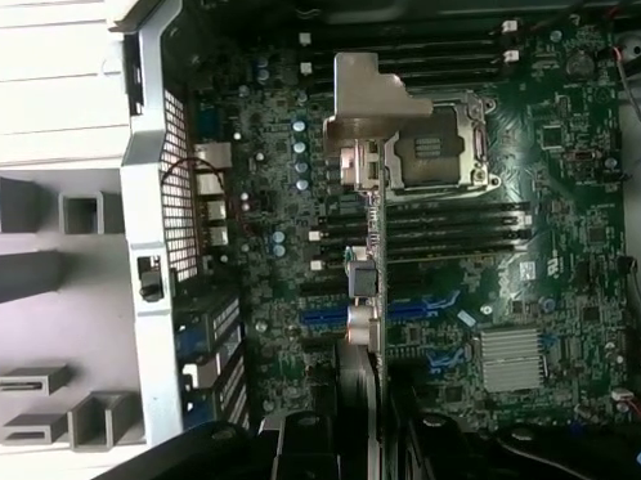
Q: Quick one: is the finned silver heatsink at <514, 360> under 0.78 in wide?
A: no
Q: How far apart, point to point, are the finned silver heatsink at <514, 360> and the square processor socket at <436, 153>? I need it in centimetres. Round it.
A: 16
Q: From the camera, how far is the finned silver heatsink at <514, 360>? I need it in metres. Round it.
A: 0.37
